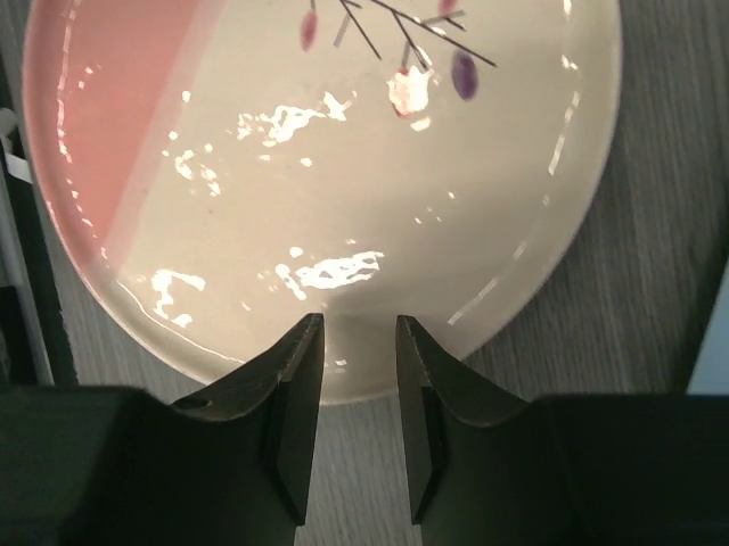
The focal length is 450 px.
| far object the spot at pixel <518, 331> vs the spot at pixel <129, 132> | The spot at pixel <129, 132>. |
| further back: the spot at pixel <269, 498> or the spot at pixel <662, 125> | The spot at pixel <662, 125>. |
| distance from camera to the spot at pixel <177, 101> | 0.16 m. |
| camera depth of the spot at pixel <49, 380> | 0.21 m. |
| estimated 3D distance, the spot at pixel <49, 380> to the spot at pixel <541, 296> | 0.22 m. |
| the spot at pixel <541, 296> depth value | 0.14 m. |
